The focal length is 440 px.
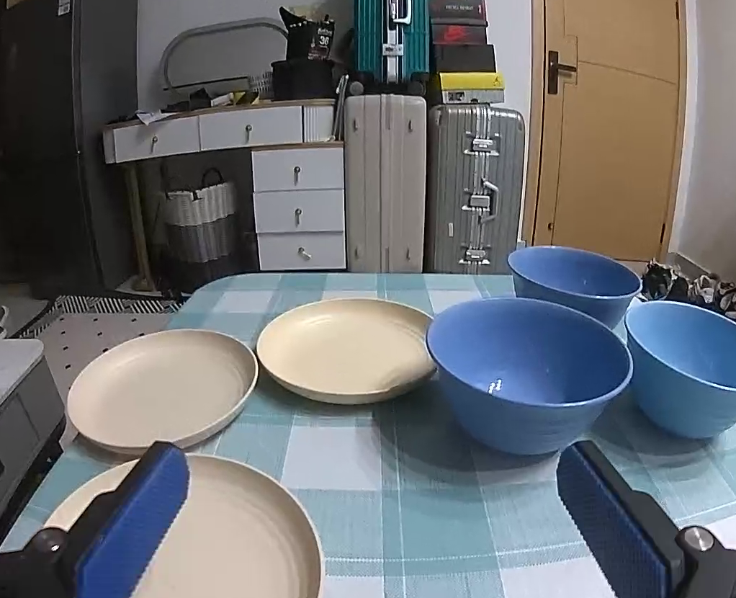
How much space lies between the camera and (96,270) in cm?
164.1

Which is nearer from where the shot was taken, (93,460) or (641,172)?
(93,460)

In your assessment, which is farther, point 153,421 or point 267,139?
point 267,139

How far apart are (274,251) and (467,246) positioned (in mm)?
724

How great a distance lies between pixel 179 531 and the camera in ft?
0.805

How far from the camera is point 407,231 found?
1.611m

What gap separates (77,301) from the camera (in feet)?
5.428

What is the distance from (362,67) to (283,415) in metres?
1.400

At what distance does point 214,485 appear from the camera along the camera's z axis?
277 millimetres

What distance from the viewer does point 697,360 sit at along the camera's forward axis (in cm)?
36.9

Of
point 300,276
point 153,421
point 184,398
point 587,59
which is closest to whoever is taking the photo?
point 153,421

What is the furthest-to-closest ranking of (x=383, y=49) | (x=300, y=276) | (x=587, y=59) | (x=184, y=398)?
(x=587, y=59)
(x=383, y=49)
(x=300, y=276)
(x=184, y=398)

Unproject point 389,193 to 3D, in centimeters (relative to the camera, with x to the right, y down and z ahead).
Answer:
(7.8, -37.7, 155.3)

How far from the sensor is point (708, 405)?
266 millimetres

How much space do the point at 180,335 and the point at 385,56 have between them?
1319 millimetres

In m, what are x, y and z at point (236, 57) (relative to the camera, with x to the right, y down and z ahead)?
(-0.587, -1.083, 1.712)

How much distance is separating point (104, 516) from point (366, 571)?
0.213 metres

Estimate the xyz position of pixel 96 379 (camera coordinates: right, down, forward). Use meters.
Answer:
(-0.276, 0.079, 0.386)

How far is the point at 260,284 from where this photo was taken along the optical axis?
65.2cm

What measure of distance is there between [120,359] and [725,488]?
0.598 m

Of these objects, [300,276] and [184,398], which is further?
[300,276]

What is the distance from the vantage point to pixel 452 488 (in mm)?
297

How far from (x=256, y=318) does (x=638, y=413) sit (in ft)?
1.489
